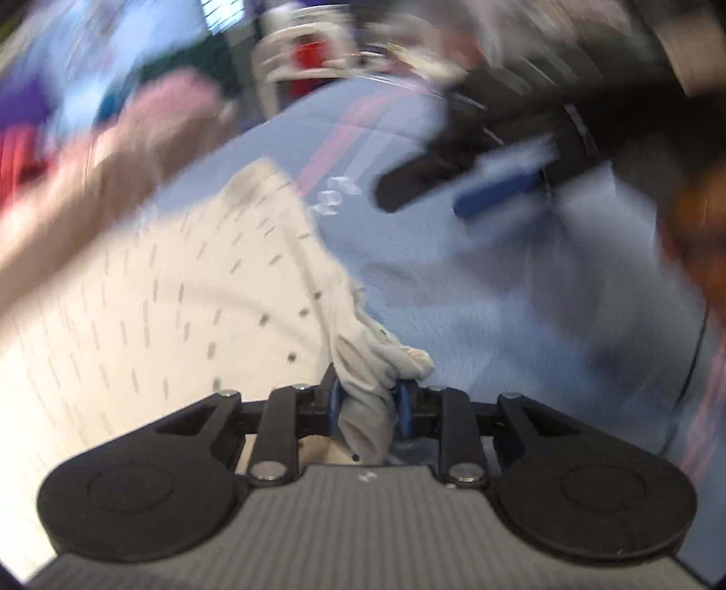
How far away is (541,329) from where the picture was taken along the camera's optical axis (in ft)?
0.51

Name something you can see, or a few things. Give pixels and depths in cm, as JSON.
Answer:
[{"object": "cream dotted garment", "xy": [150, 318], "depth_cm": 18.9}, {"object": "blue striped bedcover", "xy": [522, 309], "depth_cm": 16.4}]

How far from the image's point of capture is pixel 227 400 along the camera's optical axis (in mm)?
91

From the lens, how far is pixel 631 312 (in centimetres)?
14.2

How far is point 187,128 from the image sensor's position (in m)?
0.81

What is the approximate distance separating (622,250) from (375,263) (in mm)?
153

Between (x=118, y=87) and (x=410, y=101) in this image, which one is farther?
(x=118, y=87)

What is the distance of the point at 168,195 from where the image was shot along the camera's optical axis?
0.971ft

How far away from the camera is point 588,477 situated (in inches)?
1.94

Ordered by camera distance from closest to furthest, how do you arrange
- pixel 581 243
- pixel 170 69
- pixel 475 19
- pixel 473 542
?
pixel 473 542, pixel 581 243, pixel 475 19, pixel 170 69

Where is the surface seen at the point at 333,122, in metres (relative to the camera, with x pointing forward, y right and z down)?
(0.272, -0.028, -0.151)

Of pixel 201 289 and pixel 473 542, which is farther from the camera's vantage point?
pixel 201 289

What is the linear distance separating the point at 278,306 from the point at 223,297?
1.61 inches

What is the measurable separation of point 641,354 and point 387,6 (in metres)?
1.15

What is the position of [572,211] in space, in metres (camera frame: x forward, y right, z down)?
(0.178, 0.130, -0.050)

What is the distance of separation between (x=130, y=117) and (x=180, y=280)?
0.91m

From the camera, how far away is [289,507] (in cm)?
5.0

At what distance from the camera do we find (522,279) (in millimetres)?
171
